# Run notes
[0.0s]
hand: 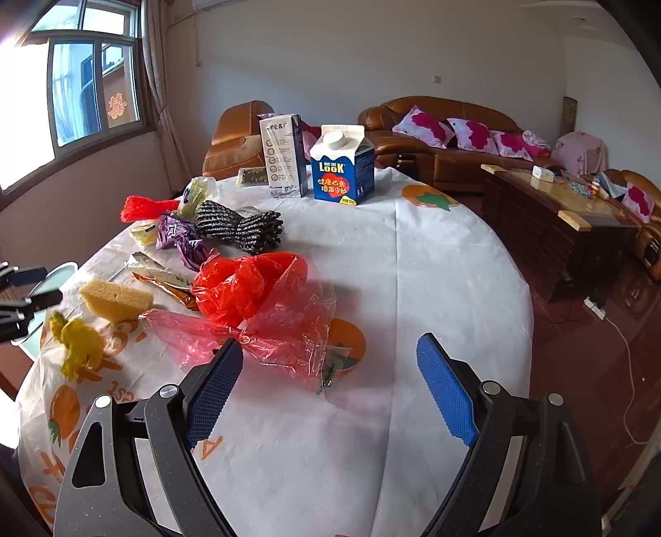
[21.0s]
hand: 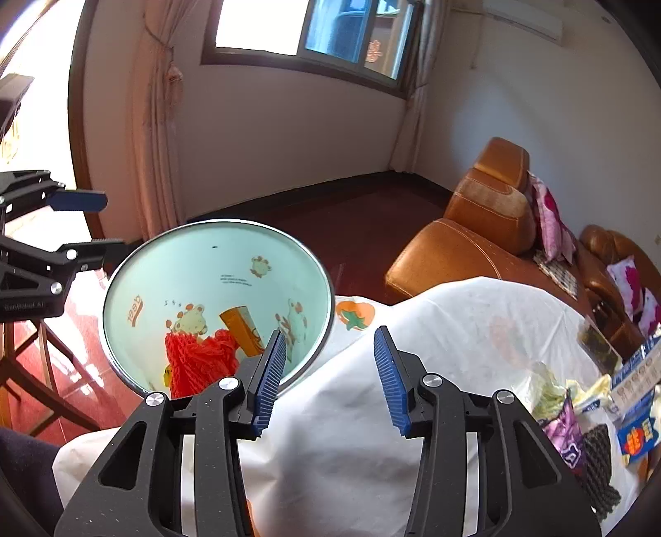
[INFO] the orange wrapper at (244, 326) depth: 13 in.
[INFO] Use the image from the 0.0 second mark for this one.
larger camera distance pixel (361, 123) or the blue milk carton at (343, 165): Pixel (361, 123).
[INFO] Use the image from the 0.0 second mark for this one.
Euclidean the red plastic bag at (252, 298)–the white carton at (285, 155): 11 in.
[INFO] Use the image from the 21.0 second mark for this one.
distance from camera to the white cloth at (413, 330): 7 in.
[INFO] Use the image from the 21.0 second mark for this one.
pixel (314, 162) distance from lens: 62 in.
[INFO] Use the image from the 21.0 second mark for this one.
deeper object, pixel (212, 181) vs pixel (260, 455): Pixel (212, 181).
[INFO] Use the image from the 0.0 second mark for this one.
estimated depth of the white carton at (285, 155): 14 in.
